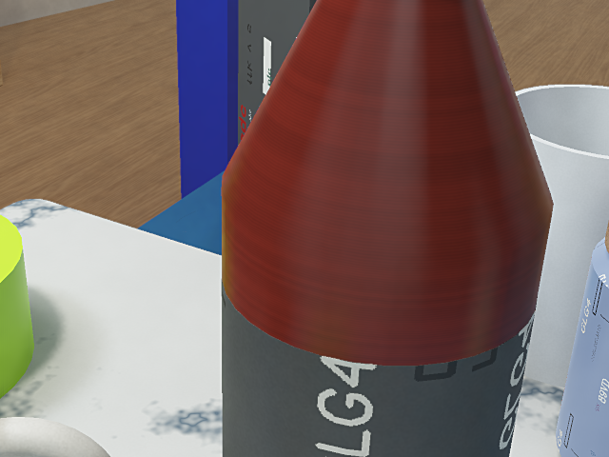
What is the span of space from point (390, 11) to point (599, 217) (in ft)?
0.690

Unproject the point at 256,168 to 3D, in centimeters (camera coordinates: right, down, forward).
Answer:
(-0.9, -1.1, 17.2)

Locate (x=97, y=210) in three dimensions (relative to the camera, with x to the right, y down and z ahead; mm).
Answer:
(-436, -37, 1928)

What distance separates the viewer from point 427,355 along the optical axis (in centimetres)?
16.8

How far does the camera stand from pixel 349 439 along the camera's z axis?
0.177 m

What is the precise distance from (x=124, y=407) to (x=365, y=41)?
23.6cm

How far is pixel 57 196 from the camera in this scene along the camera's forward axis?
1982 mm

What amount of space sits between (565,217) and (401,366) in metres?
0.199

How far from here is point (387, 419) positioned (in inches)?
6.84

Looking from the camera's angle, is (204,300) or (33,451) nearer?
(33,451)

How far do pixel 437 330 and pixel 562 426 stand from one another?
0.610 ft

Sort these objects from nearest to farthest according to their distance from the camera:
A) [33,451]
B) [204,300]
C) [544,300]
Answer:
[33,451]
[544,300]
[204,300]

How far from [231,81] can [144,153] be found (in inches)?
33.86

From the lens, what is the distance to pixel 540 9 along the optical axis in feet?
12.124

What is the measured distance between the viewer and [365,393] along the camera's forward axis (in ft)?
0.562

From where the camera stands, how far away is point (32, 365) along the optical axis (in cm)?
37.8

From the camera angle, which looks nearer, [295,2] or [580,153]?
[580,153]

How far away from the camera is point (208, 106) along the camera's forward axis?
1.420 m

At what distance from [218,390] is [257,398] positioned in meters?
0.187

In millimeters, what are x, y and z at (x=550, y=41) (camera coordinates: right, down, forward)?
(878, -667, 3262)

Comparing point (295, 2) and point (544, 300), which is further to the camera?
point (295, 2)

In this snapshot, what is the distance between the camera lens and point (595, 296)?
30.0 cm

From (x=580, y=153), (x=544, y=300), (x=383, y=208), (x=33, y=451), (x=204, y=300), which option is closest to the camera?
(x=383, y=208)
